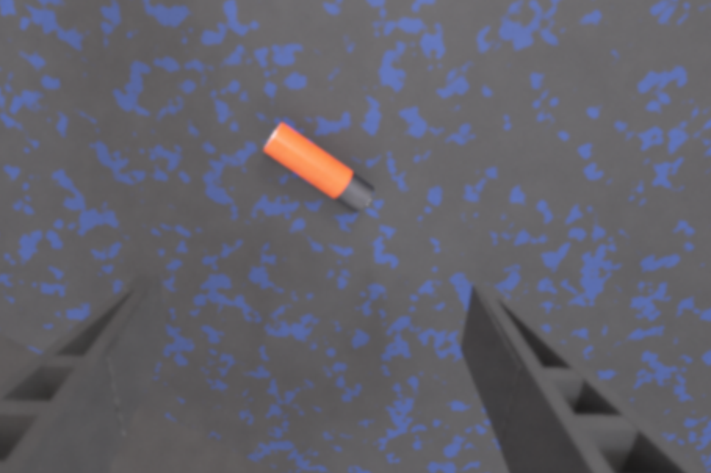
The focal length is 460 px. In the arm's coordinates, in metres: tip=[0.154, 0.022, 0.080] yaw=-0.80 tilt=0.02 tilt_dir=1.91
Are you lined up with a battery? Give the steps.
Battery: pixel (318, 168)
Going straight down, the gripper lands at: (323, 173)
Error right in the image ≈ -0.002 m
Error up in the image ≈ 0.002 m
Image right, in the arm's axes = (cos(yaw), sin(yaw)) = (cos(-0.80), sin(-0.80)) = (0.697, -0.717)
Image up, in the arm's axes = (-sin(yaw), cos(yaw)) = (0.717, 0.697)
Move = error right * image right + error up * image up = -0.002 * (0.697, -0.717) + 0.002 * (0.717, 0.697) = (0.000, 0.003) m
Goal = tip + move = (0.154, 0.022) + (0.000, 0.003) = (0.154, 0.025) m
Distance to move = sqrt(0.000^2 + 0.003^2) = 0.003 m
Lined up (within 0.02 m)? 0.003 < 0.02, so yes
